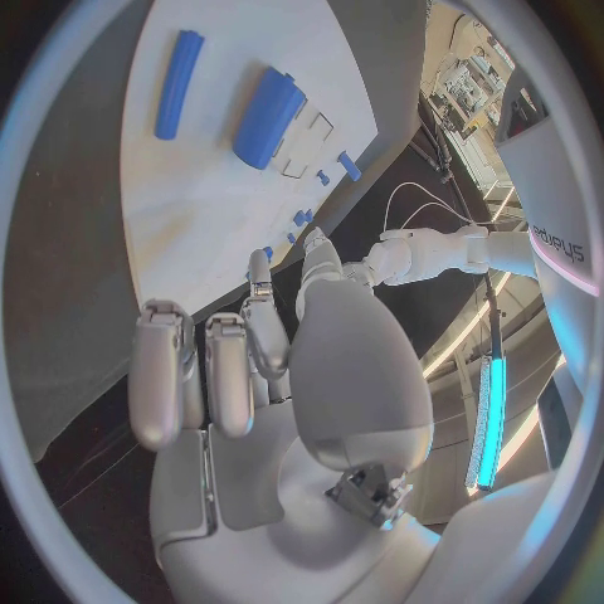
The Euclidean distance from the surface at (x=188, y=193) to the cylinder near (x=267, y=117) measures 8.4 centimetres.
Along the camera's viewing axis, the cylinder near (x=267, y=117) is 8.9 centimetres out.
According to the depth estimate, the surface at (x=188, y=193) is 11.8 centimetres from the camera.
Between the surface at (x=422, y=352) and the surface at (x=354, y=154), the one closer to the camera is the surface at (x=354, y=154).
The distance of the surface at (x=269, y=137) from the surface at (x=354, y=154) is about 26.8 centimetres.
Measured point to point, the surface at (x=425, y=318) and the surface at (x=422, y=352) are 21.3 centimetres apart.
